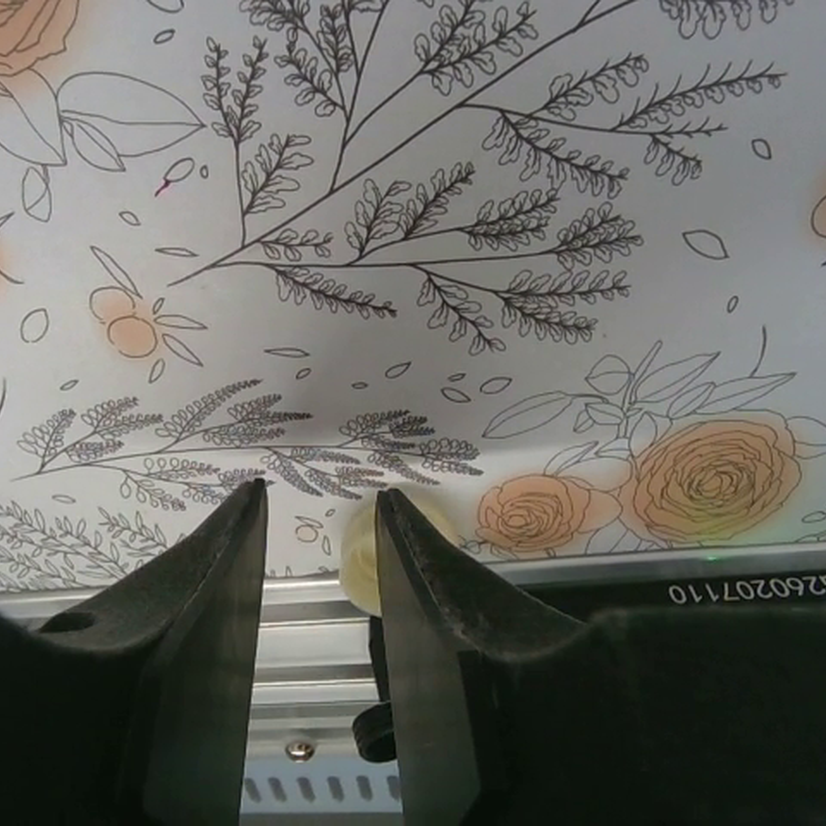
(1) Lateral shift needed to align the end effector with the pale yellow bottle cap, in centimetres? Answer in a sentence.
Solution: The left/right displacement of the pale yellow bottle cap relative to the tool tip is 1.0 cm to the right.
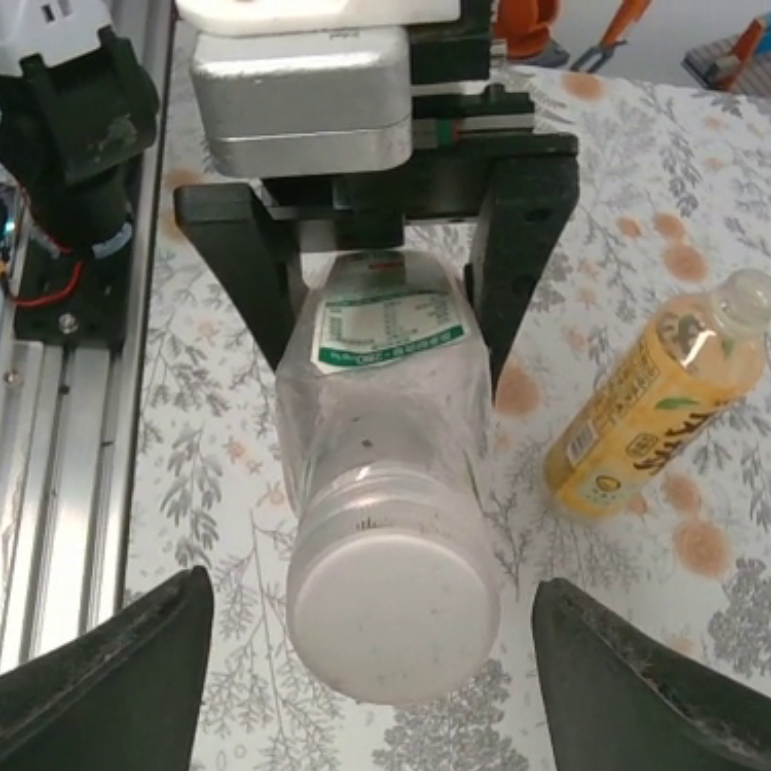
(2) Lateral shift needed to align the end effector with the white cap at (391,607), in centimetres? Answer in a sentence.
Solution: The left/right displacement of the white cap at (391,607) relative to the tool tip is 0.4 cm to the right.
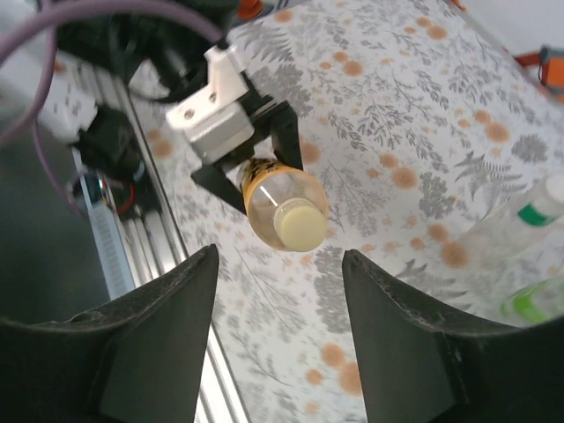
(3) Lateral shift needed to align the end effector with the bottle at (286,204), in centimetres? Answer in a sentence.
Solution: The left/right displacement of the bottle at (286,204) relative to the tool tip is 0.3 cm to the right.
